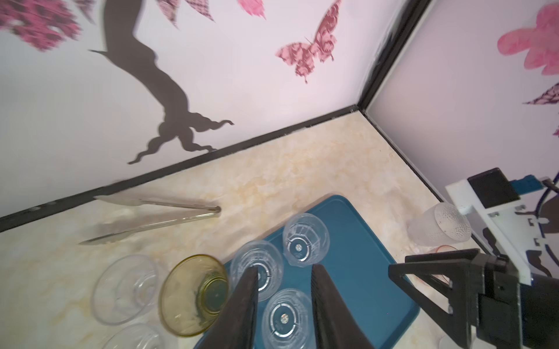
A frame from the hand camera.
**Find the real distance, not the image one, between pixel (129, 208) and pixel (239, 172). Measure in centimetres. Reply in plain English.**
The distance from pixel (129, 208) to pixel (239, 172) is 24cm.

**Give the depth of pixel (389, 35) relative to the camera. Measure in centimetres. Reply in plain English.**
From the lens, pixel (389, 35) is about 56cm away.

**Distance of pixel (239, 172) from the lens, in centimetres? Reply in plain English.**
From the viewpoint of this photo, pixel (239, 172) is 50cm away.

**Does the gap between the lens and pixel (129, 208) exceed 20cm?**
Yes.

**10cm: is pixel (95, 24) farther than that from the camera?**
Yes.

